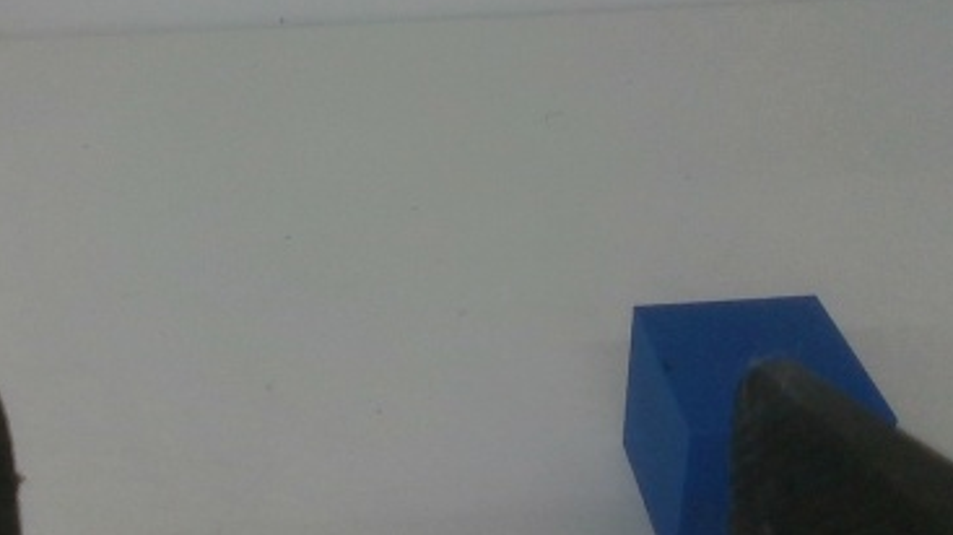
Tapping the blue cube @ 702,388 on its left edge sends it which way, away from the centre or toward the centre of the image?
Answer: away from the centre
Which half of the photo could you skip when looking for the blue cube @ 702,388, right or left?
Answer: left
